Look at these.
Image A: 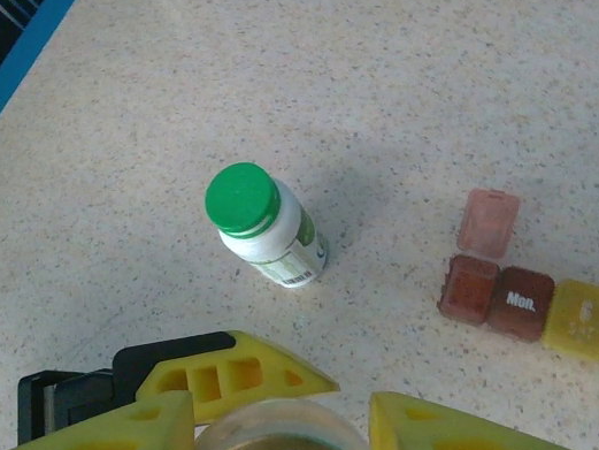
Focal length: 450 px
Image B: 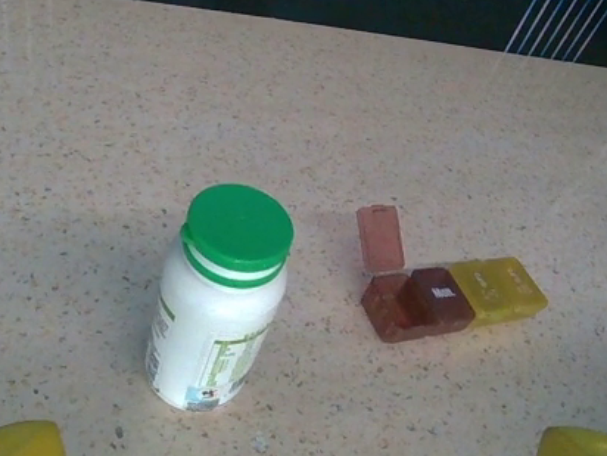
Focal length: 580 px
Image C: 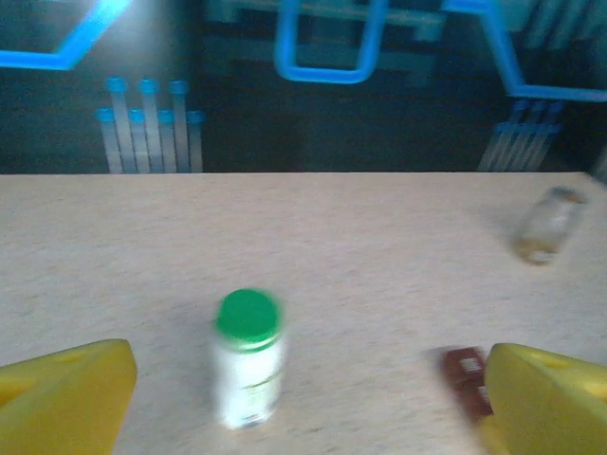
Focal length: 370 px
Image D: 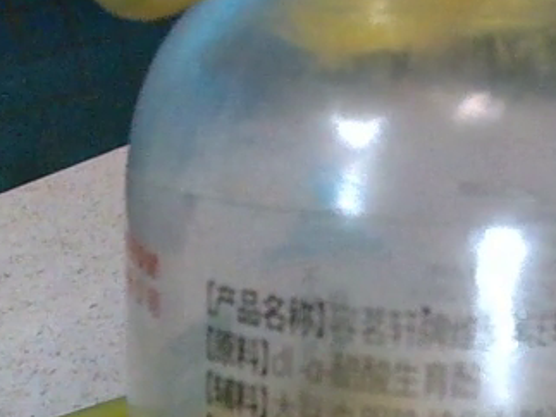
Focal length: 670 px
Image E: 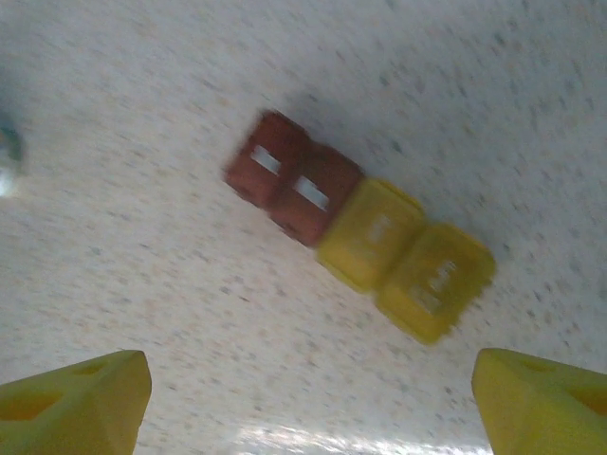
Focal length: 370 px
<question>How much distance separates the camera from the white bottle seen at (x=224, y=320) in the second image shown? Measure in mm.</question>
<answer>213 mm.</answer>
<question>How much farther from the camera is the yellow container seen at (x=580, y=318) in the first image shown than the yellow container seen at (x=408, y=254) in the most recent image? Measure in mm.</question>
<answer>105 mm.</answer>
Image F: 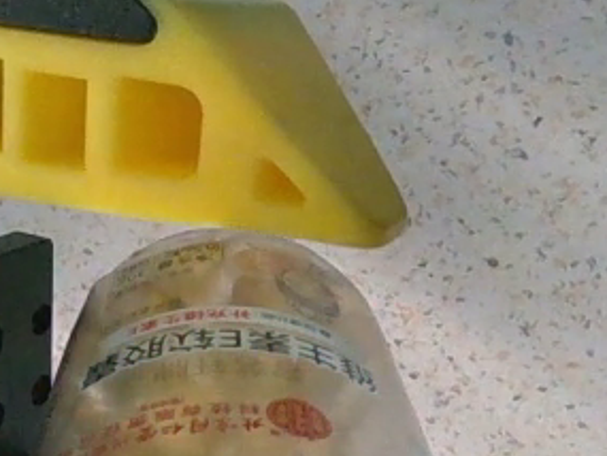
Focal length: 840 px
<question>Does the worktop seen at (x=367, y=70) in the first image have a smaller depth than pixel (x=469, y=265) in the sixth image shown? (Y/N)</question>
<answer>N.</answer>
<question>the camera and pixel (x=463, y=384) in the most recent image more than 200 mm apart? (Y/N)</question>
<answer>Y.</answer>
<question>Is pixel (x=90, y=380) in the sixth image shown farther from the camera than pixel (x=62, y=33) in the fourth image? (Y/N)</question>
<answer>N.</answer>
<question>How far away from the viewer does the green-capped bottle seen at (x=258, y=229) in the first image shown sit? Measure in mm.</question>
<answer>241 mm.</answer>
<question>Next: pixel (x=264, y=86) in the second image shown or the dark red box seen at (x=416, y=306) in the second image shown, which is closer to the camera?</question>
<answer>The dark red box seen at (x=416, y=306) in the second image shown.</answer>
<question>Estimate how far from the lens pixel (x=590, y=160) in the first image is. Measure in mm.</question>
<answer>300 mm.</answer>
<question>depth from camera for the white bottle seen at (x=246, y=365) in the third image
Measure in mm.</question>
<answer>222 mm.</answer>
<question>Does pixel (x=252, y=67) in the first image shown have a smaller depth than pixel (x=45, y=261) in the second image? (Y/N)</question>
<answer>N.</answer>
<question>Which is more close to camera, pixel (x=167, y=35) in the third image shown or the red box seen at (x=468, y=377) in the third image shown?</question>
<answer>The red box seen at (x=468, y=377) in the third image shown.</answer>
